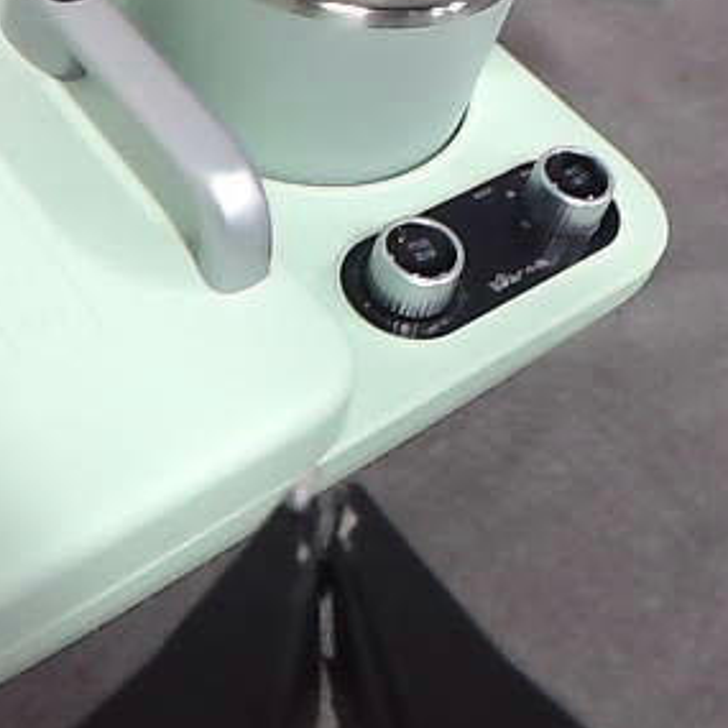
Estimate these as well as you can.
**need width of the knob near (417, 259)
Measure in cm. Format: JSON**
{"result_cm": 3.3}

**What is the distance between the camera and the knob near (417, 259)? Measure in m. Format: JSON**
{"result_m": 0.417}

